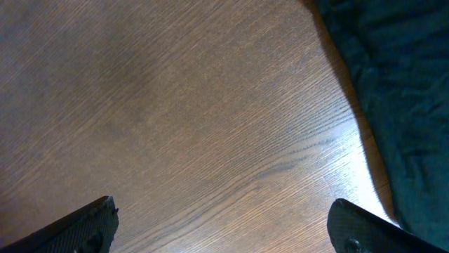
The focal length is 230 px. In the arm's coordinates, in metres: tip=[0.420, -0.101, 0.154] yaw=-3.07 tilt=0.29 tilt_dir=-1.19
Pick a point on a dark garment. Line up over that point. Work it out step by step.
Dark garment: pixel (390, 34)
Going straight down, the gripper lands at: (236, 134)
Gap right in the image ~ 0.136 m
Gap up in the image ~ 0.099 m
Image right, in the arm's axes = (cos(yaw), sin(yaw)) = (cos(-3.07), sin(-3.07)) = (-0.997, -0.072)
Image up, in the arm's axes = (-sin(yaw), cos(yaw)) = (0.072, -0.997)
Move = gap right * image right + gap up * image up = 0.136 * (-0.997, -0.072) + 0.099 * (0.072, -0.997) = (-0.128, -0.108) m
New position = tip + move = (0.420, -0.101) + (-0.128, -0.108) = (0.292, -0.209) m
Length of the move = sqrt((-0.128)**2 + (-0.108)**2) = 0.167 m
Lined up before moving (within 0.02 m)? 0.167 >= 0.02, so no
